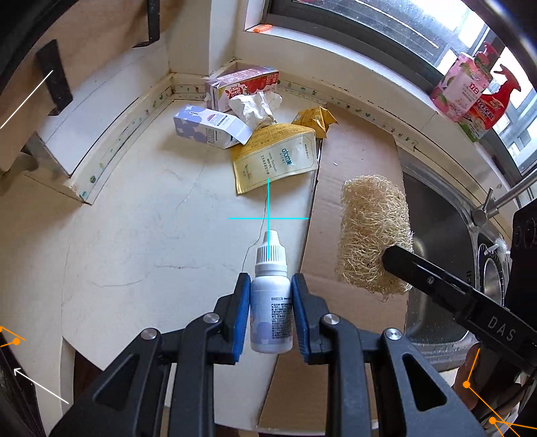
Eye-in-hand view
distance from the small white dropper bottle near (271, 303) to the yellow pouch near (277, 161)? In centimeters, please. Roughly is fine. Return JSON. {"estimate_cm": 18}
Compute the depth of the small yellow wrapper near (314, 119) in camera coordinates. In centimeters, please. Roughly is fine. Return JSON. {"estimate_cm": 26}
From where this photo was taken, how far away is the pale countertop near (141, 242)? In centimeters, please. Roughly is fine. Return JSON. {"estimate_cm": 21}
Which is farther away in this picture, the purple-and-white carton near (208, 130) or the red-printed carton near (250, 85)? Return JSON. {"estimate": "red-printed carton"}
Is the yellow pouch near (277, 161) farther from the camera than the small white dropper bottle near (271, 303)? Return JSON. {"estimate": true}
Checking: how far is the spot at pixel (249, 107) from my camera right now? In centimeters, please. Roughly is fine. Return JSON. {"estimate_cm": 27}
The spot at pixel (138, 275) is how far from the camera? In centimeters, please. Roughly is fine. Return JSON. {"estimate_cm": 19}
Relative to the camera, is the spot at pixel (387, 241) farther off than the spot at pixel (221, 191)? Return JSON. {"estimate": false}
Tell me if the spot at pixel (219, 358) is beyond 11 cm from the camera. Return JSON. {"estimate": false}
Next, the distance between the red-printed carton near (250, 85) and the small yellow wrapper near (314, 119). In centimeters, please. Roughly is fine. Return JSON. {"estimate_cm": 13}
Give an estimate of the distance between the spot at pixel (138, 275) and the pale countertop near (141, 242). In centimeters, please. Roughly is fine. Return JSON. {"estimate_cm": 4}
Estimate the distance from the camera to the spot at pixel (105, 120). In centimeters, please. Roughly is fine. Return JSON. {"estimate_cm": 20}
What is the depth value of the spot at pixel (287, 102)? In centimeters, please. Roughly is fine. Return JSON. {"estimate_cm": 34}
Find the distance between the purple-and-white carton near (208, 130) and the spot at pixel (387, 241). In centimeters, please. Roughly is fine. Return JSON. {"estimate_cm": 24}
